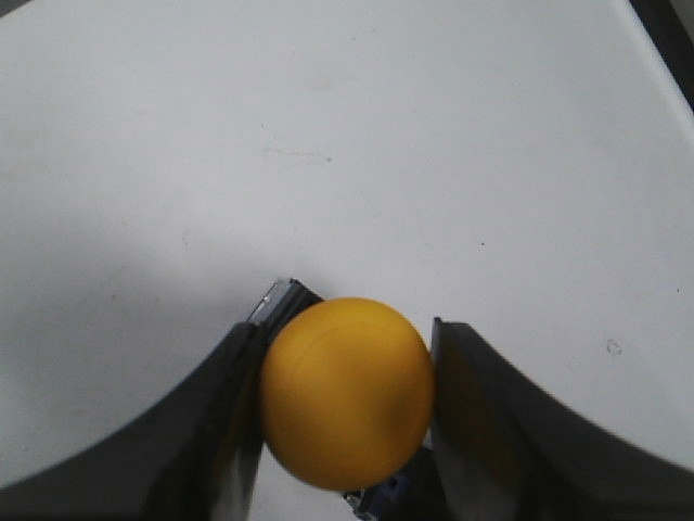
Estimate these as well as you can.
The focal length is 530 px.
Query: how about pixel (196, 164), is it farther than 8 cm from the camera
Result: Yep.
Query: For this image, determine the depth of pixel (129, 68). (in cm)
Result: Around 16.7 cm.
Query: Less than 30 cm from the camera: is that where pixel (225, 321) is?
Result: Yep.
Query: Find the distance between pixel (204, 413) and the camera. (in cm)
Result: 8.0 cm from the camera.
